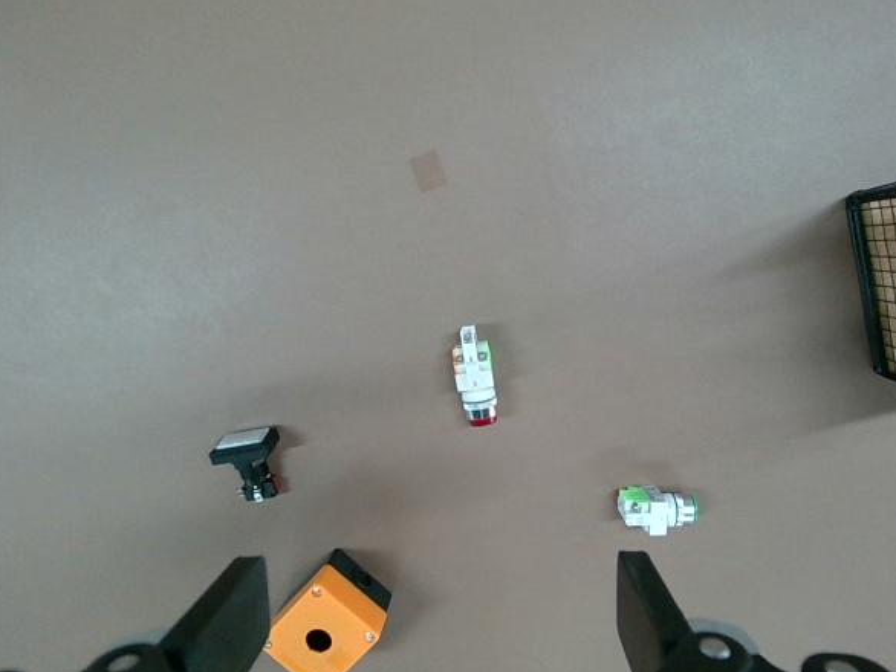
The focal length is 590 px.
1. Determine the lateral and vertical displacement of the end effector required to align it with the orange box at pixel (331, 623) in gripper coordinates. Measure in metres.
left 0.116 m / down 0.196 m
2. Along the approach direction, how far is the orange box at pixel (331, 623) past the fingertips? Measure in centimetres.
30.5 cm
